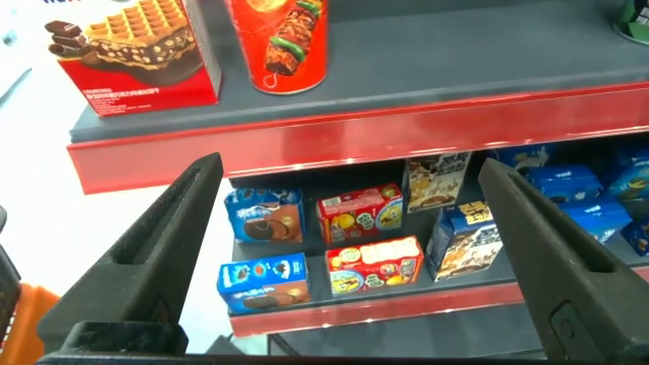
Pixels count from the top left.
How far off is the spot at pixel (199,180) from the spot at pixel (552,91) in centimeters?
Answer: approx. 26.3 centimetres
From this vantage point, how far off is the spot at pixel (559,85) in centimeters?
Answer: approx. 24.6 centimetres
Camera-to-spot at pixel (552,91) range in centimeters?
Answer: approx. 24.7 centimetres
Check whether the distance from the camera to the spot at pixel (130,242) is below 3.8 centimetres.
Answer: nope
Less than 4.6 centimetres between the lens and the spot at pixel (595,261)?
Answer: nope
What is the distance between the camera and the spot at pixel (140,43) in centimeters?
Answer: approx. 21.5 centimetres
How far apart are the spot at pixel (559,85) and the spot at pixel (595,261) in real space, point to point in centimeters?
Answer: approx. 22.0 centimetres
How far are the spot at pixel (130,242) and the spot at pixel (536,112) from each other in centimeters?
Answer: approx. 27.7 centimetres
